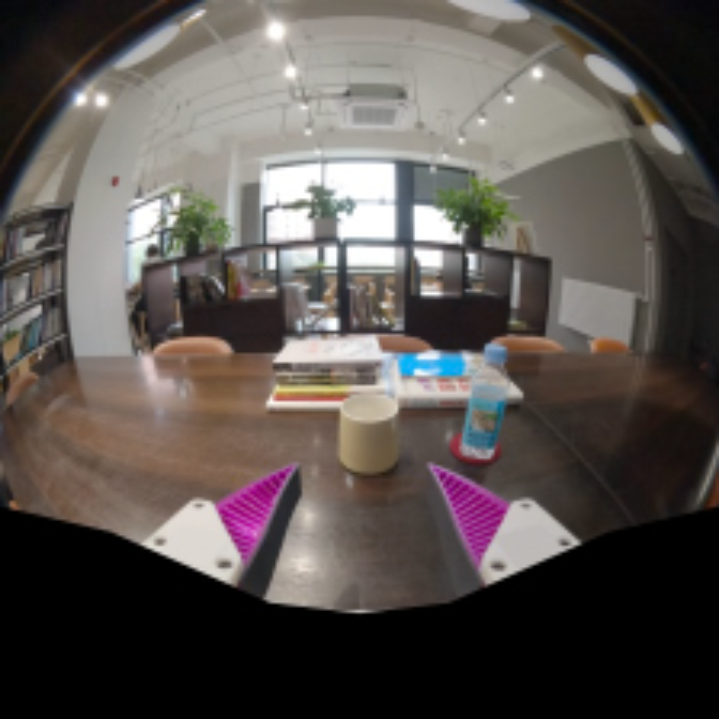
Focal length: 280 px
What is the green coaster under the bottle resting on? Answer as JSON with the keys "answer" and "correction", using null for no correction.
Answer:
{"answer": "the table", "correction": "The coaster under the bottle is red, not green."}
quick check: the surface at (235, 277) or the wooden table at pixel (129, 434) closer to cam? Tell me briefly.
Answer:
The wooden table at pixel (129, 434), I think.
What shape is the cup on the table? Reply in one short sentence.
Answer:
The cup is roughly cylindrical, with a round rim.
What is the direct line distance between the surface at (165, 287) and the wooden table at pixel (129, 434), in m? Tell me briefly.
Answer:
Around 1.97 meters, point to point.
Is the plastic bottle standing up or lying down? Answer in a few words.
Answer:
Standing upright
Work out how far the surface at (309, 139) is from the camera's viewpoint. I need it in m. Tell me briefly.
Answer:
I'd say 4.38 meters.
